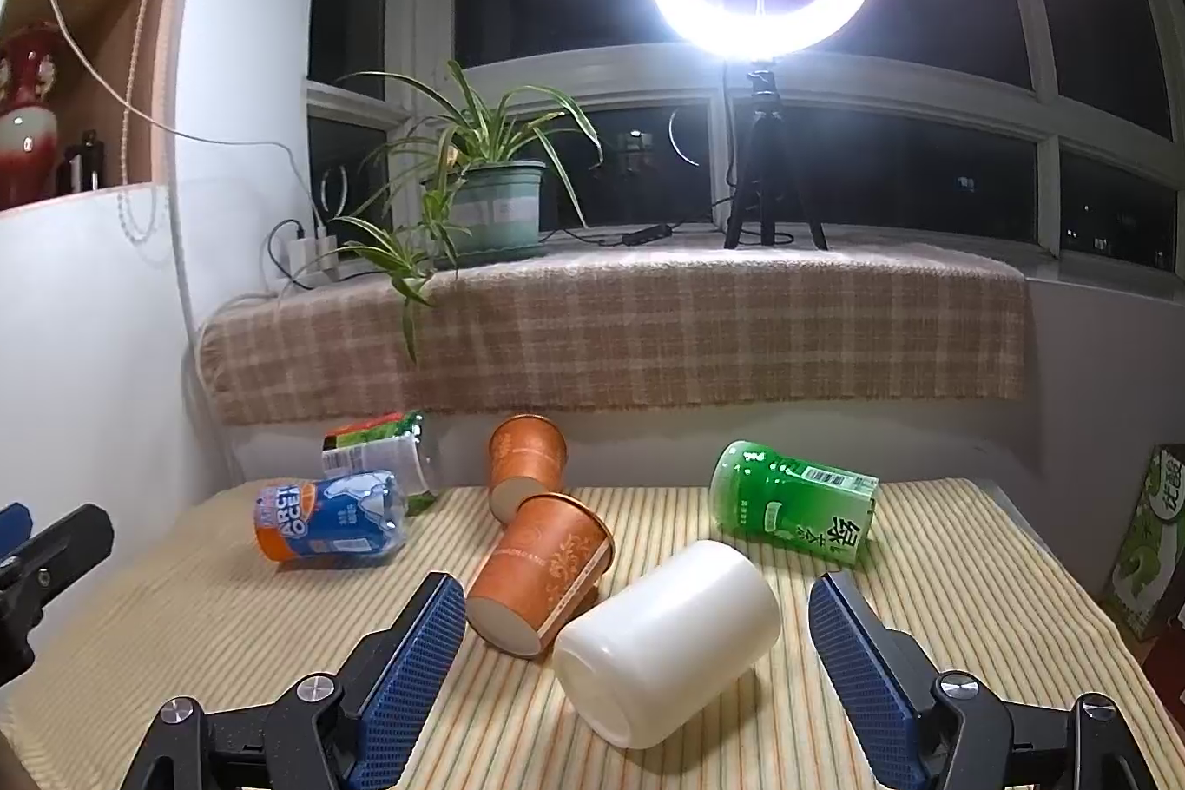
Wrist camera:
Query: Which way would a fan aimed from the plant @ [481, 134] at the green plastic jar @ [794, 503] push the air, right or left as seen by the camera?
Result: right
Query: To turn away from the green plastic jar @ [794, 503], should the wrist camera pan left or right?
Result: left
